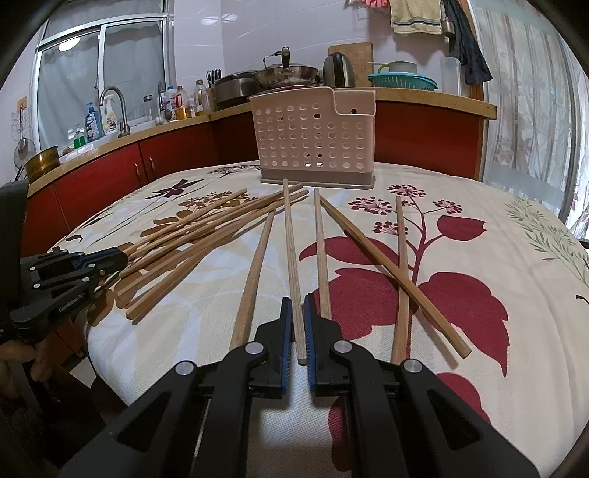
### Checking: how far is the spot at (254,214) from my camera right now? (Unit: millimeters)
around 244mm

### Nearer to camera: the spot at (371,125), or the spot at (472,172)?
the spot at (371,125)

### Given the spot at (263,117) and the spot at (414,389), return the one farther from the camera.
the spot at (263,117)

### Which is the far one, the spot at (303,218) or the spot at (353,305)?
the spot at (303,218)

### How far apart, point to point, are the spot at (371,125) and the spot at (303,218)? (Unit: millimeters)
around 162mm

